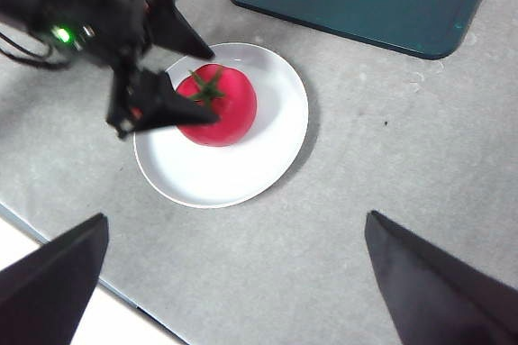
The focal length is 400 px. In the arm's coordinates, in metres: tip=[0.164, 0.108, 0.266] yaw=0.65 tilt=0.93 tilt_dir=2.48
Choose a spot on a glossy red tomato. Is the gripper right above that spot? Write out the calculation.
Glossy red tomato: at (218, 87)
Where the gripper would land: (332, 309)
Error right in the image ≈ -0.076 m
Error up in the image ≈ 0.178 m
Image right, in the arm's axes = (cos(yaw), sin(yaw)) = (cos(0.65), sin(0.65)) = (0.796, 0.605)
Image up, in the arm's axes = (-sin(yaw), cos(yaw)) = (-0.605, 0.796)
Move = error right · image right + error up · image up = -0.076 · (0.796, 0.605) + 0.178 · (-0.605, 0.796) = (-0.168, 0.096) m
New position = tip + move = (0.164, 0.108) + (-0.168, 0.096) = (-0.004, 0.204) m
Length of the move = √((-0.168)² + 0.096²) = 0.193 m
Lined up (within 0.02 m)? 0.193 ≥ 0.02, so no
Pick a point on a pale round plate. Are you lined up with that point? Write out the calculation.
Pale round plate: at (192, 174)
Where the gripper would land: (332, 309)
Error right in the image ≈ -0.125 m
Error up in the image ≈ 0.125 m
Image right, in the arm's axes = (cos(yaw), sin(yaw)) = (cos(0.65), sin(0.65)) = (0.796, 0.605)
Image up, in the arm's axes = (-sin(yaw), cos(yaw)) = (-0.605, 0.796)
Move = error right · image right + error up · image up = -0.125 · (0.796, 0.605) + 0.125 · (-0.605, 0.796) = (-0.175, 0.024) m
New position = tip + move = (0.164, 0.108) + (-0.175, 0.024) = (-0.011, 0.132) m
Length of the move = √((-0.175)² + 0.024²) = 0.177 m
Lined up (within 0.02 m)? 0.177 ≥ 0.02, so no
